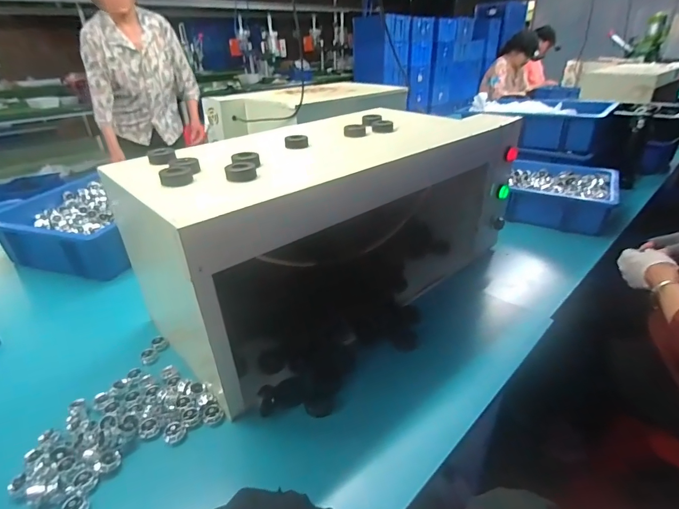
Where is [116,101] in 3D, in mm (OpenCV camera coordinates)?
(-1241, -854, 2128)

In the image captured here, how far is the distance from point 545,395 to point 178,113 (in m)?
2.37

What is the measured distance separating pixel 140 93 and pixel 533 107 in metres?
1.99

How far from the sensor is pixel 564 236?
100.2 centimetres

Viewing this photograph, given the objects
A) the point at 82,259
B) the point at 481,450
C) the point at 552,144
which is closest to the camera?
the point at 82,259

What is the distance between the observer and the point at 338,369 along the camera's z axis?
1.833 ft

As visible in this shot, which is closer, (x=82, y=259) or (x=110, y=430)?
(x=110, y=430)

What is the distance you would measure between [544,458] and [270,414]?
0.90 m

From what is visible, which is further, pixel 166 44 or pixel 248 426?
pixel 166 44

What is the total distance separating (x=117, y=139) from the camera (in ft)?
6.65

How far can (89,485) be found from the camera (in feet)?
1.38

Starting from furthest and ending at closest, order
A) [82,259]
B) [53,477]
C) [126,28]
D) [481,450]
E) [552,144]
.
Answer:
[126,28] > [552,144] > [481,450] > [82,259] > [53,477]

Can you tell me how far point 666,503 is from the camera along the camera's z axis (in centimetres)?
85.9

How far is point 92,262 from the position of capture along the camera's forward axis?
0.80m

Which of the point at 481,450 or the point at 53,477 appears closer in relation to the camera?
the point at 53,477

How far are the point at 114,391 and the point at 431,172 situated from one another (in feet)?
2.14

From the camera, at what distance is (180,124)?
2376mm

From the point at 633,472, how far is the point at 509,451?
28.9cm

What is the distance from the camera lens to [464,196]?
78.5cm

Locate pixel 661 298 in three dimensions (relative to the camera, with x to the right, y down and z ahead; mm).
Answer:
(641, 88, 773)

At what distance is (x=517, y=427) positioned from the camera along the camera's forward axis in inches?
42.42

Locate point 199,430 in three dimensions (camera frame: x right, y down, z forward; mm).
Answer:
(-179, 224, 484)

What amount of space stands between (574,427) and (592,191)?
61.1cm
